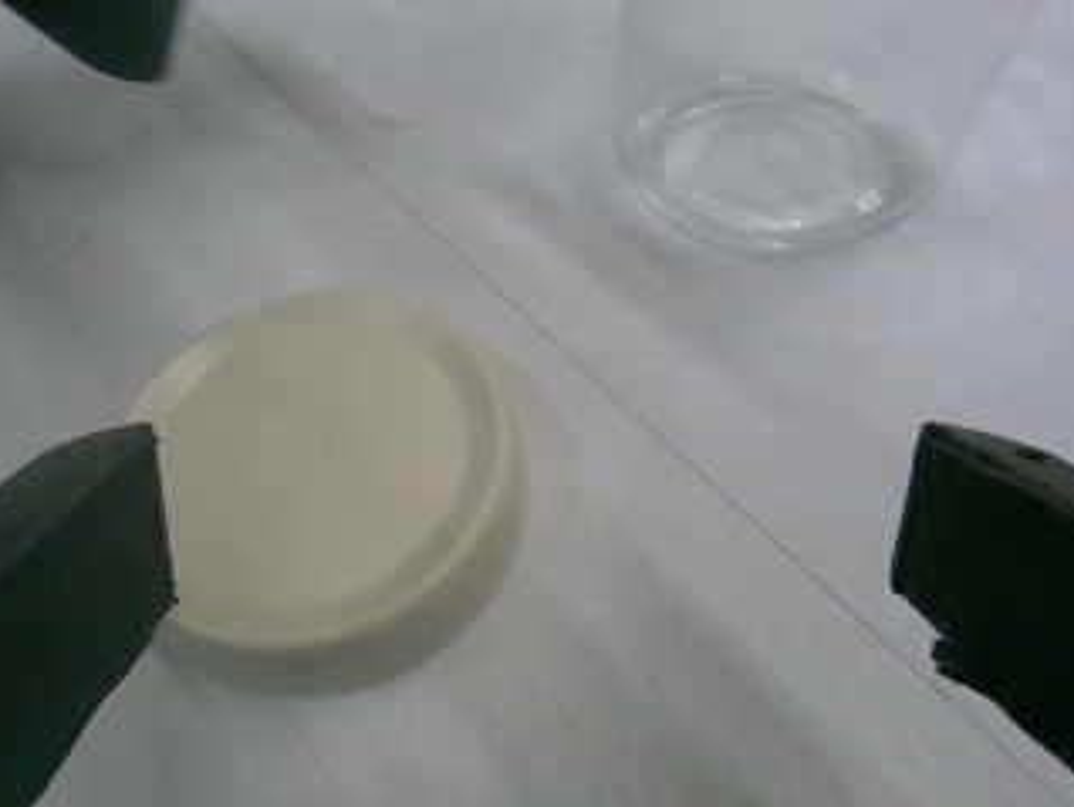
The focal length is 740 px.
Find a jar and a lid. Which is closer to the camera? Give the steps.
Jar: at (781, 153), depth ≈ 20.5 cm
Lid: at (329, 484), depth ≈ 13.8 cm
Depths: 13.8 < 20.5
Closer: lid
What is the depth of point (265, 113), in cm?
24.0
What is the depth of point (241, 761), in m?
0.13
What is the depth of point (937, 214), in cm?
18.6
